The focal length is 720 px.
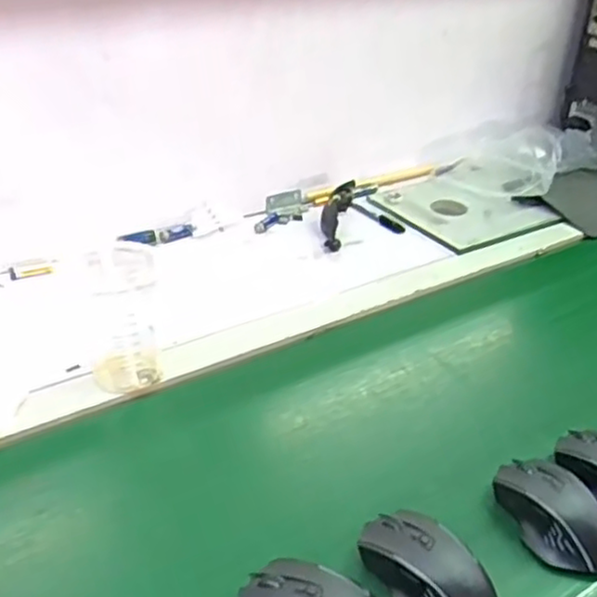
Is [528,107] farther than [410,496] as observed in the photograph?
Yes

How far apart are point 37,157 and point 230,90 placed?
0.810 ft

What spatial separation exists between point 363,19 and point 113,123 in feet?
1.204

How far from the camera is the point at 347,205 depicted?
1.088m

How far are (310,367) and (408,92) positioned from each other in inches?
20.98

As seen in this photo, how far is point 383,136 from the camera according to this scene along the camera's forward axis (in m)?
1.127

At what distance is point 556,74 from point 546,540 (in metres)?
0.975

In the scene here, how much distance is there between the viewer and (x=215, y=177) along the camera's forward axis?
99.4cm

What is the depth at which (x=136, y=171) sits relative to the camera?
926 millimetres

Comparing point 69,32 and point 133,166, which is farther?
point 133,166

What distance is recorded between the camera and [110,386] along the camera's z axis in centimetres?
70.7

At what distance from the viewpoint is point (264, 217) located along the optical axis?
103.5 cm

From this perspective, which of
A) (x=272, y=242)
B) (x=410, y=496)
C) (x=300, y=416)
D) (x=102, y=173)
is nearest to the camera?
(x=410, y=496)

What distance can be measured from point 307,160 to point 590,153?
0.495 meters

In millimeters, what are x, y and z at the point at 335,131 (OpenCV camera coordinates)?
(57, -245, 1086)

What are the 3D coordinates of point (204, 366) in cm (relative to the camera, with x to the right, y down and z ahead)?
(-9.5, 7.0, 74.3)

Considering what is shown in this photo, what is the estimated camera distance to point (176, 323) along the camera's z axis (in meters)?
0.814

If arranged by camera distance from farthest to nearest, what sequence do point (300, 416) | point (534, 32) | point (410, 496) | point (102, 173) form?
point (534, 32)
point (102, 173)
point (300, 416)
point (410, 496)

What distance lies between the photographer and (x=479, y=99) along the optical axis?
46.55 inches

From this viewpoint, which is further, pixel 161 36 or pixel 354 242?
pixel 354 242

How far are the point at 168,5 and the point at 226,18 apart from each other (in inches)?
2.84

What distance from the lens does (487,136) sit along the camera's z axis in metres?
1.222

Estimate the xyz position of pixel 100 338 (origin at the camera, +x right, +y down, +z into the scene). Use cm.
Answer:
(-20.8, 4.4, 78.4)
